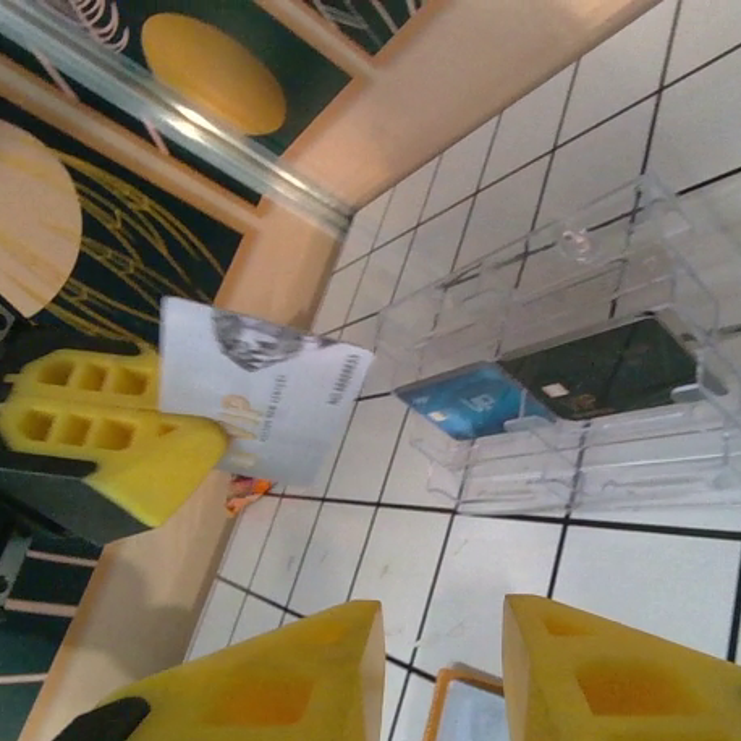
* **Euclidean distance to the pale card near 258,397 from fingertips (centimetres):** 11.1
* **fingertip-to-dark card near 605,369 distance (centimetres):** 20.7
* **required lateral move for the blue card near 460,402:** right
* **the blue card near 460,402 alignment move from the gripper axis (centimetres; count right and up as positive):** [1.6, -9.1]
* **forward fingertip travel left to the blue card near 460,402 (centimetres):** 25.1
